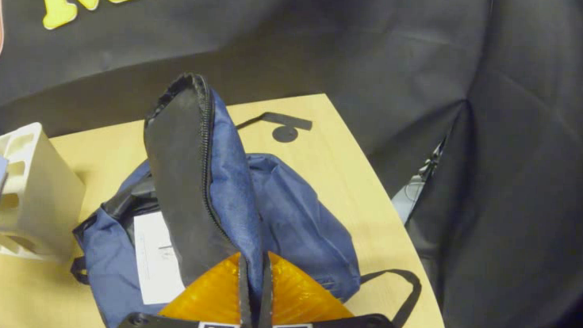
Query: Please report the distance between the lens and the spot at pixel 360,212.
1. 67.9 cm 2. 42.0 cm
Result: 2
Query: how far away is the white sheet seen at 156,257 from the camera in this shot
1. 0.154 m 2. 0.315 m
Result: 2
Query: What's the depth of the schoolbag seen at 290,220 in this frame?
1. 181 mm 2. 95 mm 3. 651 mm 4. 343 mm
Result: 4
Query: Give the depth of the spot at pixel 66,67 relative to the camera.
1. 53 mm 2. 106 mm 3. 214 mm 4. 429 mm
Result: 4
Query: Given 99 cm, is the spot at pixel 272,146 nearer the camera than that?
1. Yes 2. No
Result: 1
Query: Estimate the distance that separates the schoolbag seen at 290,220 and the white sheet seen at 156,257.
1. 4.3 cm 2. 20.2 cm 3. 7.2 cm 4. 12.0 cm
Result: 2
